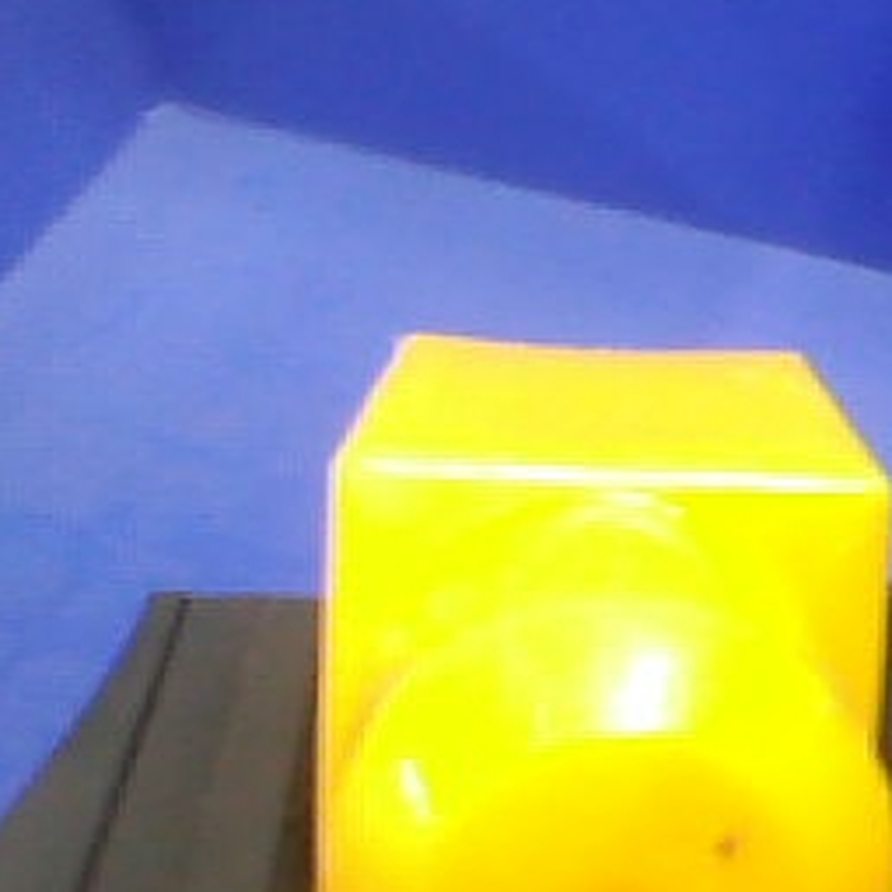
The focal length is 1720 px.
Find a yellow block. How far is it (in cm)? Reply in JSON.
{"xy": [610, 837], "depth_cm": 7.9}
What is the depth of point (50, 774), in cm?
9.4
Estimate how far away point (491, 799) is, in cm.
8.0
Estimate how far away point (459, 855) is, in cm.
8.0
